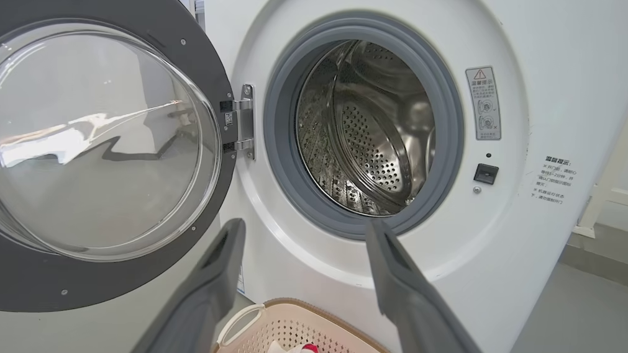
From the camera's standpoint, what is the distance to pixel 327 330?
55.6 centimetres

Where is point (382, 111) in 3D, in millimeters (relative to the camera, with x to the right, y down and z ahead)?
(163, -158, 753)

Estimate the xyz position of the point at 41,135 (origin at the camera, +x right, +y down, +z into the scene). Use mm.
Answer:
(-318, -48, 328)

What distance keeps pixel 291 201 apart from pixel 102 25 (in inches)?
15.04

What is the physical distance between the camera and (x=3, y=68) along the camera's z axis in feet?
0.98

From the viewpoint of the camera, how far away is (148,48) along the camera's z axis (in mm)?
398

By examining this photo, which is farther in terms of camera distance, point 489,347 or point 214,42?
point 214,42

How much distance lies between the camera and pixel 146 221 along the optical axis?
1.436ft

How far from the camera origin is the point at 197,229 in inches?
20.38

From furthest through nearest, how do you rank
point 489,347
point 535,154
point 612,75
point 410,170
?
1. point 410,170
2. point 489,347
3. point 535,154
4. point 612,75

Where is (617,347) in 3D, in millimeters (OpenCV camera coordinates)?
(679, 382, 686)

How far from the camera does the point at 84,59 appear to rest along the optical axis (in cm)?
34.6

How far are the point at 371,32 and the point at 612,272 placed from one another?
3.413 feet

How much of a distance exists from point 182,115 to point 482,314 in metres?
0.49

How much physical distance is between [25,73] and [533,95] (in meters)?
0.54

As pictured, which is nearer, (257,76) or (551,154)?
(551,154)

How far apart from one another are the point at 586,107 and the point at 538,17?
93 mm

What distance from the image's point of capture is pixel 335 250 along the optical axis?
534 mm

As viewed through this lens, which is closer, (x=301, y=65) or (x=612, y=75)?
(x=612, y=75)

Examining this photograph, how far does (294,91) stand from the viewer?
52.8 centimetres

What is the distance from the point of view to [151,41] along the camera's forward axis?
0.40 m

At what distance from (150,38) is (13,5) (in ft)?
0.48

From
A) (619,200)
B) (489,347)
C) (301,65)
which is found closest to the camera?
(489,347)
